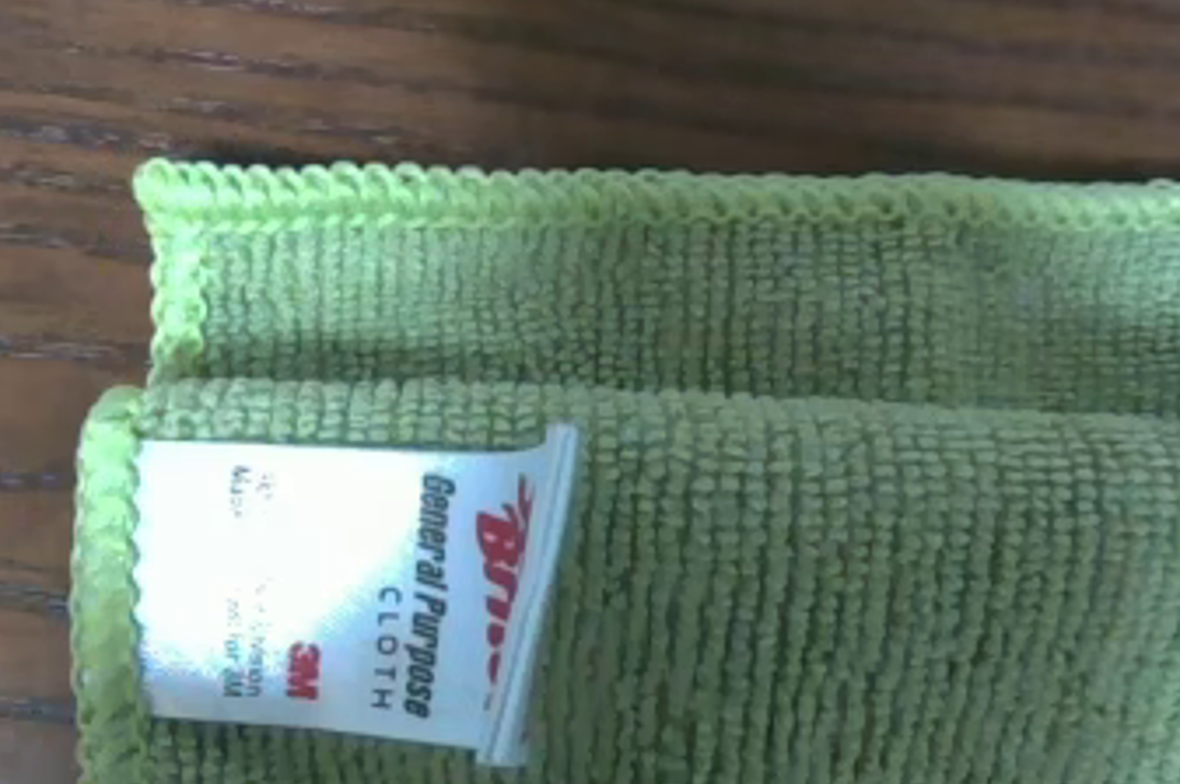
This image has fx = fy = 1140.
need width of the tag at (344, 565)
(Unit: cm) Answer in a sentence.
The tag at (344, 565) is roughly 2.2 centimeters across.

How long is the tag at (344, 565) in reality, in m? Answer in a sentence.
The longest side of the tag at (344, 565) is approximately 0.031 meters.

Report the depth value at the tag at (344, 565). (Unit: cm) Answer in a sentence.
The tag at (344, 565) appears at a camera distance of 8.4 centimeters.

